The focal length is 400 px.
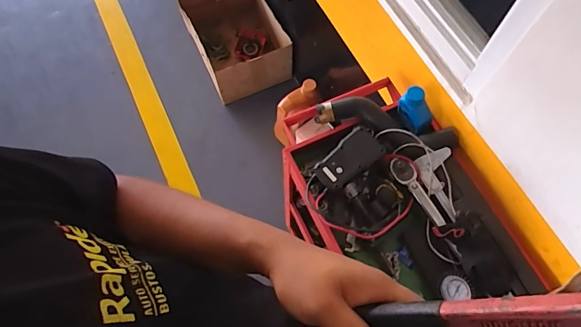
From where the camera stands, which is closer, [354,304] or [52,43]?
[354,304]

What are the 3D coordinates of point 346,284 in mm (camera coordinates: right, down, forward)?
(43, 92, 303)

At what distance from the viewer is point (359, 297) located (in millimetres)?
300

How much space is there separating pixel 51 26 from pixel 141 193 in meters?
1.924

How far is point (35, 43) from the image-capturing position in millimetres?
1884

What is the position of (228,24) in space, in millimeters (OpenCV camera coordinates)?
(-291, -655, 1866)

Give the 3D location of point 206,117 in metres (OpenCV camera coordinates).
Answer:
(-0.402, -0.218, 1.896)

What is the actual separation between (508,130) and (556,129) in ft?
0.310

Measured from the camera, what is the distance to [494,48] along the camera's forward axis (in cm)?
68.2

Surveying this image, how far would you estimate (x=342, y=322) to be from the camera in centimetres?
28.9

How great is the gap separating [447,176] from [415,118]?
147mm

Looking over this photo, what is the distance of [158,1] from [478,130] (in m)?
1.783

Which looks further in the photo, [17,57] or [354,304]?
[17,57]

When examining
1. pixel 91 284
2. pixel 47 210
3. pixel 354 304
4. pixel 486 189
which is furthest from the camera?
pixel 486 189

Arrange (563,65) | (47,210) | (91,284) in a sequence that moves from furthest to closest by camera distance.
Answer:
(563,65) > (47,210) > (91,284)

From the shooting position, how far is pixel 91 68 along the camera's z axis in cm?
190.8

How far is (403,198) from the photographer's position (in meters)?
0.849

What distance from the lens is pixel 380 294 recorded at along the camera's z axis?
0.298 metres

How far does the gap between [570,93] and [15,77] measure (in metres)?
2.167

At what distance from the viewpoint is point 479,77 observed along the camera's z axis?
73.4cm

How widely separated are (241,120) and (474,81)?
3.995 feet

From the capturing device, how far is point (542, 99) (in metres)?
0.626

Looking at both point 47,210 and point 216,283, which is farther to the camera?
point 216,283
